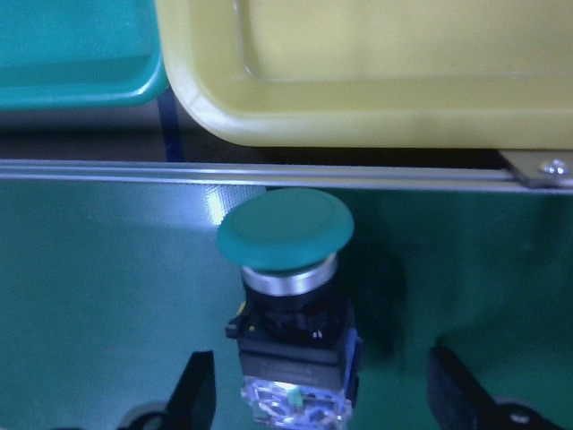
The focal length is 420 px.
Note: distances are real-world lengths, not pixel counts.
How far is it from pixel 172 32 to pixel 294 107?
57mm

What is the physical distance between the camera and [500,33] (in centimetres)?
16.2

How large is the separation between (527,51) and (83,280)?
204mm

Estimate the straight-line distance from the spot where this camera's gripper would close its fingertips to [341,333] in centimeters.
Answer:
4.0

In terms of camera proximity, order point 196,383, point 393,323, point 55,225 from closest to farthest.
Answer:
point 196,383 → point 393,323 → point 55,225

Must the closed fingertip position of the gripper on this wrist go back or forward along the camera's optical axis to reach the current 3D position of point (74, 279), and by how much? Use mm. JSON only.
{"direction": "forward", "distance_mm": 20}

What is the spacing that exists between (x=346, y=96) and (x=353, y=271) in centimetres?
7.4

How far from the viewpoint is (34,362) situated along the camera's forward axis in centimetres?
20.9

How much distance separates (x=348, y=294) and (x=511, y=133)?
0.082m

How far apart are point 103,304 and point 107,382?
0.152ft

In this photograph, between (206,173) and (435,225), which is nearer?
(435,225)

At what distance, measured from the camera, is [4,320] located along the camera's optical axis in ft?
0.664

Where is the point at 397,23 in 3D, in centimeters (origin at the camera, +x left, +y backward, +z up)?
(-4.4, -17.0, 7.8)

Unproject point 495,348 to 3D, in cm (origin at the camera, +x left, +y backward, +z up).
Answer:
(-7.0, -14.1, -4.5)

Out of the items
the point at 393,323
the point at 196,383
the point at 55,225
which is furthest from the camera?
the point at 55,225

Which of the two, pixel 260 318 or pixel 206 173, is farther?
pixel 206 173

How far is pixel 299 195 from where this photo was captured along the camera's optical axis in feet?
0.446

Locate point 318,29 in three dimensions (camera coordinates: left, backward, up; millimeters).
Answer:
(-13, -179, 80)

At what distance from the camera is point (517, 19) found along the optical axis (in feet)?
0.520

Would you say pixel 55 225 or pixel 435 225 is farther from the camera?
pixel 55 225

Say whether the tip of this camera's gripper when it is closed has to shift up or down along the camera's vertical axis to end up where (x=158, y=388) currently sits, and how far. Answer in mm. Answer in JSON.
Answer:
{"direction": "down", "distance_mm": 22}

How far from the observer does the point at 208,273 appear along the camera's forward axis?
0.527 feet

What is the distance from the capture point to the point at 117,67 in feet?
0.663

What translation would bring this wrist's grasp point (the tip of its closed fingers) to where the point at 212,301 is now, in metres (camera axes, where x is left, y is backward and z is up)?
(0.042, -0.005, 0.023)

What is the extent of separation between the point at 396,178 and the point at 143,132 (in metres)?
0.145

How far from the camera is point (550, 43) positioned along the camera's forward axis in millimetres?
159

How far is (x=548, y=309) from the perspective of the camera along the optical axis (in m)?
0.131
